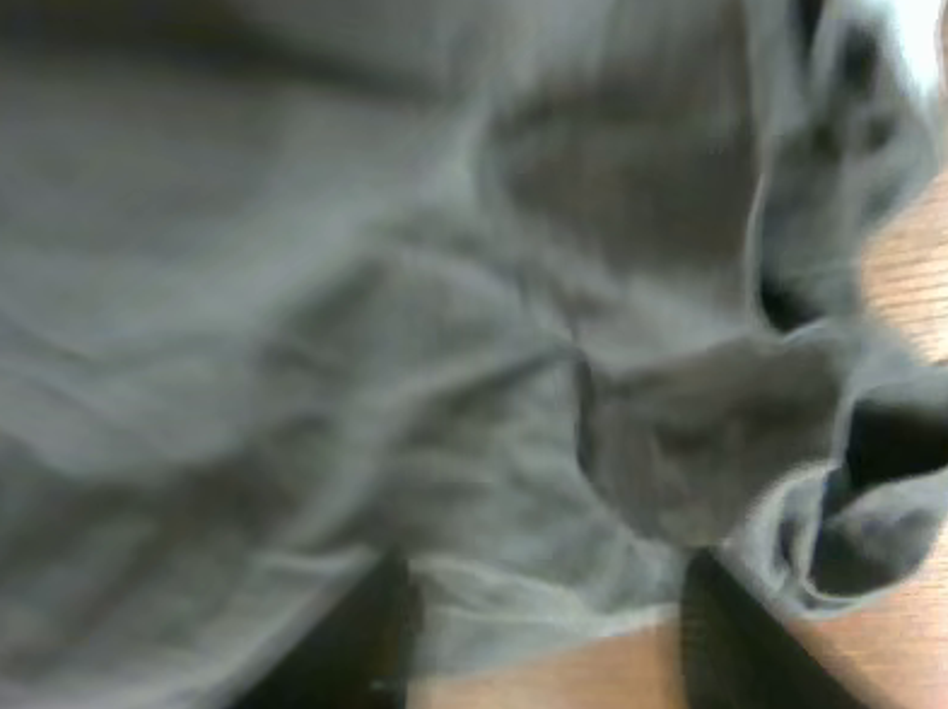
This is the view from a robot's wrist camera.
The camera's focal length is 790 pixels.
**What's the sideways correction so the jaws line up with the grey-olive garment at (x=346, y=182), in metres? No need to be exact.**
0.04 m to the left

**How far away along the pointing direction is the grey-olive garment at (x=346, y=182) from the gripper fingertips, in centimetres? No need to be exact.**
9 cm

